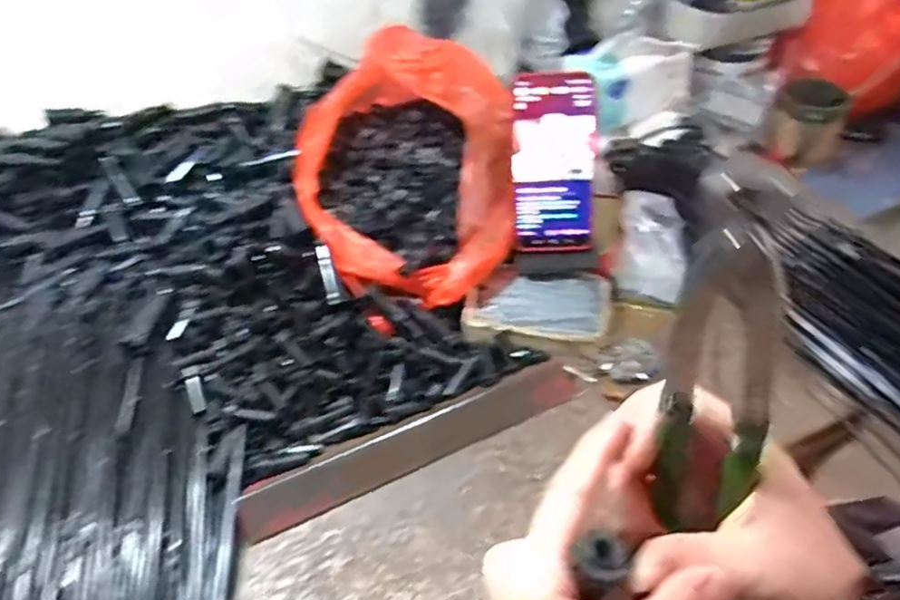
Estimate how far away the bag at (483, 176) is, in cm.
59.4
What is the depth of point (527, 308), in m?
0.566
